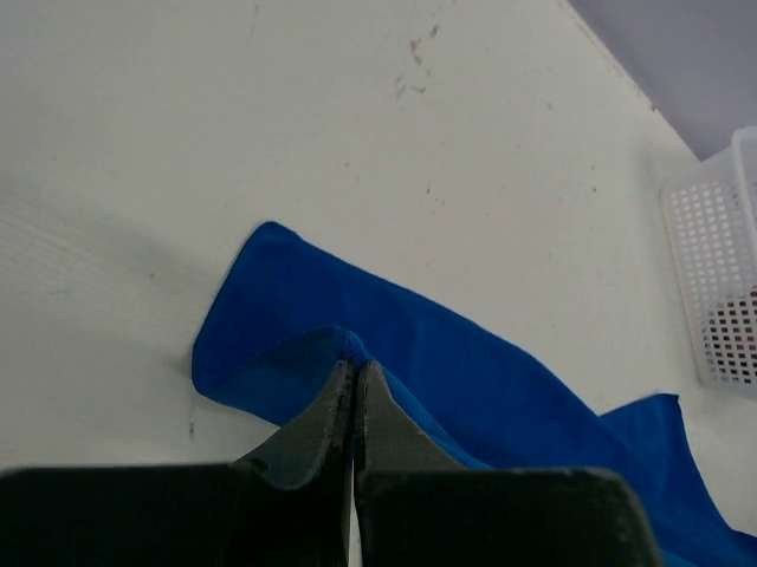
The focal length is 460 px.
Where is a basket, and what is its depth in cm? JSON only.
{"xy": [707, 203], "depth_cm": 55.6}
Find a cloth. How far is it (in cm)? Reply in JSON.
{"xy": [296, 310], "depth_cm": 30.9}
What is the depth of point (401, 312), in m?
0.354
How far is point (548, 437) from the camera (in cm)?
42.4
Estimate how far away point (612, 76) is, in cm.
58.3
